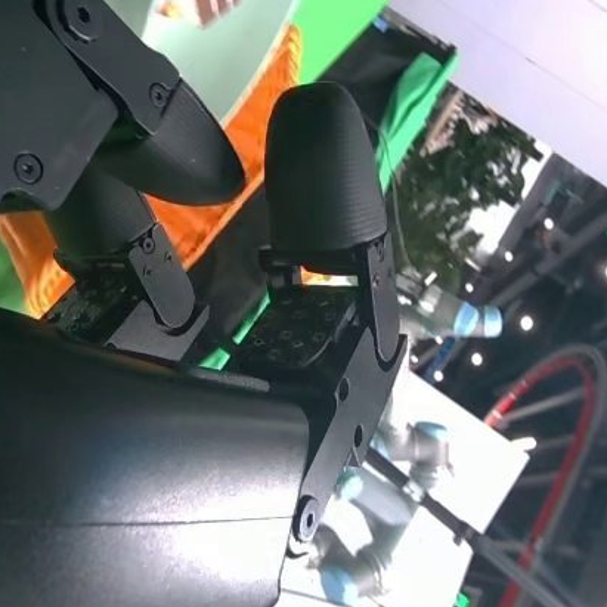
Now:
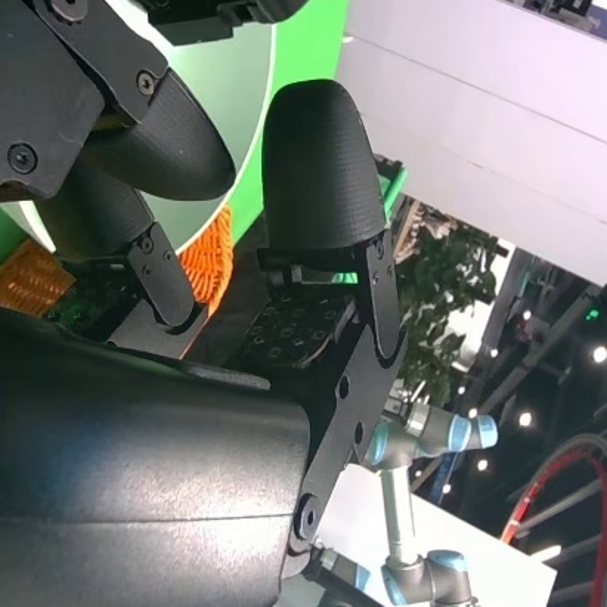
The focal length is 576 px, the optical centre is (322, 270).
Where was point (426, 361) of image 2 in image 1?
[441, 254]
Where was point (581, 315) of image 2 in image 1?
[603, 231]
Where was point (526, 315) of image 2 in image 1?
[548, 223]
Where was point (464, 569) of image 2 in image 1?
[446, 440]
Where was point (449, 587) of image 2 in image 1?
[430, 453]
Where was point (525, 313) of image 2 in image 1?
[546, 221]
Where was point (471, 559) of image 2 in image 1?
[454, 434]
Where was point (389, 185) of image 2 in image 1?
[438, 70]
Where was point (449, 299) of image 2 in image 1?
[474, 195]
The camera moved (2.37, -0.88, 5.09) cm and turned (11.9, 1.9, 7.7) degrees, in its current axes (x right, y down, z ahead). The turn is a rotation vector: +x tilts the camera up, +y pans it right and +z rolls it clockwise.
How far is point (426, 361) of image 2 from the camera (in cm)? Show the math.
Match in image 1: (441, 254)
Lens distortion: small
Corrected for the turn = (441, 254) rotated by (-11.9, -1.9, -7.7) degrees = (427, 359)
Parallax in y = 359 − 361 = -2 px, too small to triangulate
Estimated depth ≈ 434.9 cm
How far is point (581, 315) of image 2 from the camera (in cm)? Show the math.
Match in image 1: (603, 231)
Lens distortion: small
Corrected for the turn = (603, 231) rotated by (-11.9, -1.9, -7.7) degrees = (580, 315)
Parallax in x = 580 − 581 = -1 px, too small to triangulate
Estimated depth ≈ 562.8 cm
